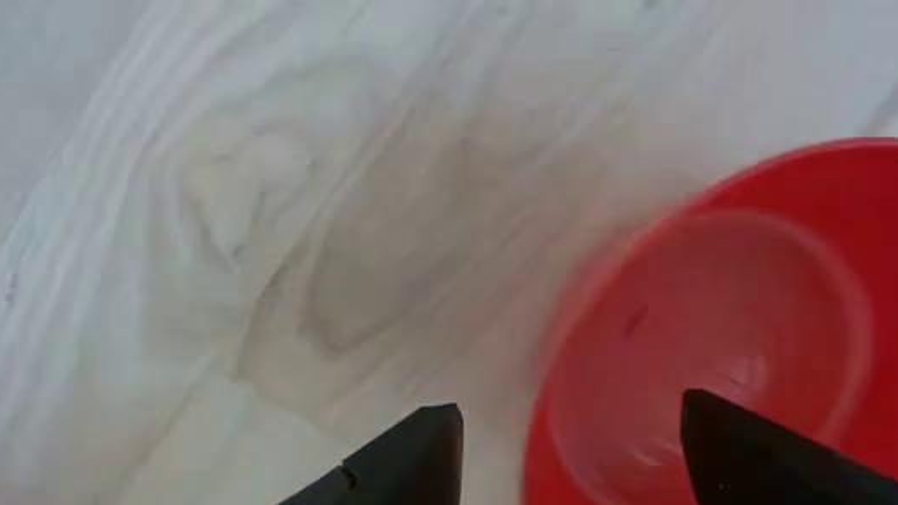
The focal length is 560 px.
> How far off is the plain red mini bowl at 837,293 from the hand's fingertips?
Roughly 7.8 centimeters.
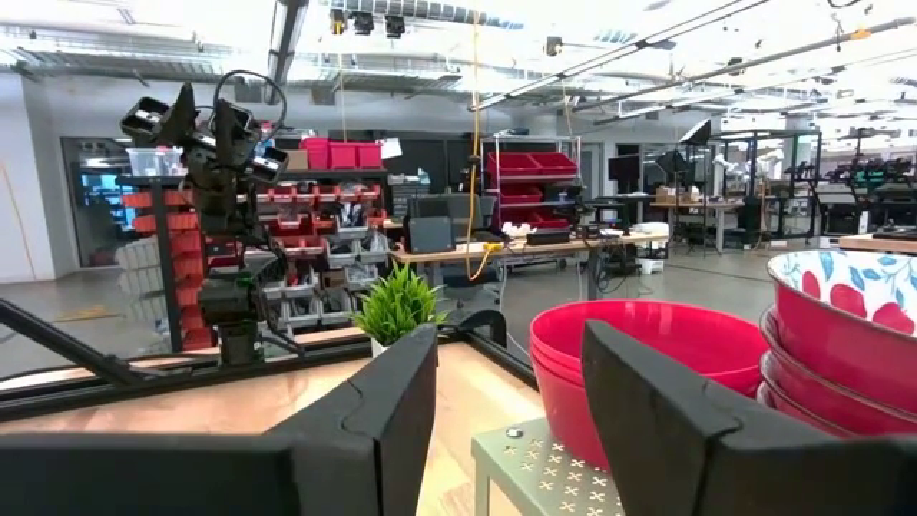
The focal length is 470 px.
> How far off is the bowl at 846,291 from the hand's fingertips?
Roughly 17.1 centimeters.
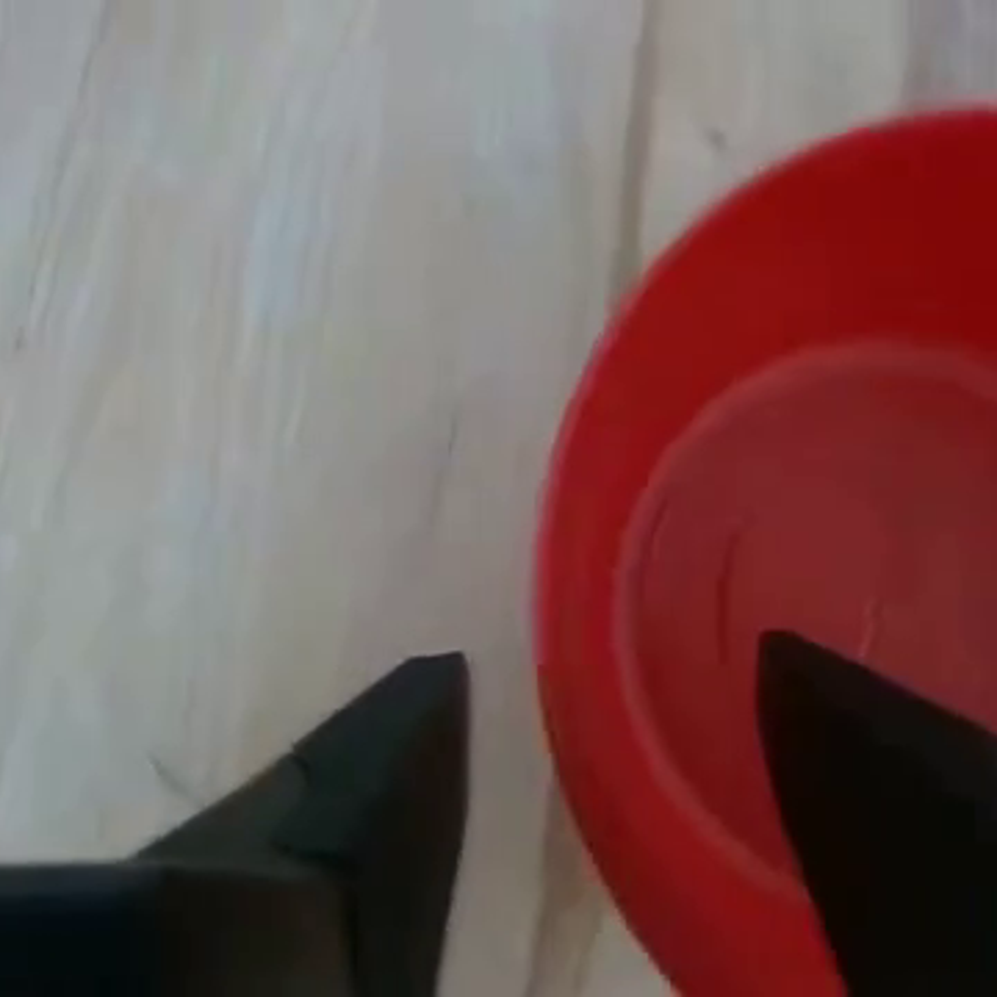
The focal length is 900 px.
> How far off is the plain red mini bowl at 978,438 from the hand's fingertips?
Roughly 7.6 centimeters.
